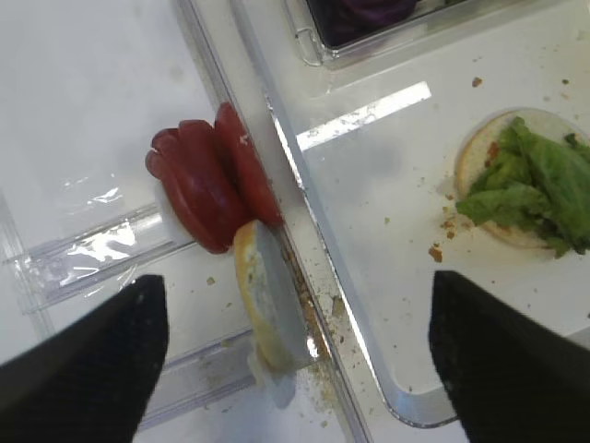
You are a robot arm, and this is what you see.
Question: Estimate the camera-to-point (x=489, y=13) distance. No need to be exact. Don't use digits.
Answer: Thirty-one centimetres.

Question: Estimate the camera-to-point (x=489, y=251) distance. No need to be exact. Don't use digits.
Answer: Thirty centimetres.

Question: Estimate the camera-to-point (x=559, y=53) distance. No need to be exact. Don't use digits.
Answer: Thirty-one centimetres.

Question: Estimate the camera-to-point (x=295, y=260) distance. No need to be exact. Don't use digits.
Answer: Thirty centimetres.

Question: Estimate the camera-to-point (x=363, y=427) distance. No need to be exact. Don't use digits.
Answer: Thirty centimetres.

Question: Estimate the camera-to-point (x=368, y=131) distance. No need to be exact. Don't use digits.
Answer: Thirty-one centimetres.

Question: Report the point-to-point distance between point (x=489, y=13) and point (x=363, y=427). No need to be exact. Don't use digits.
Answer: Twenty-nine centimetres.

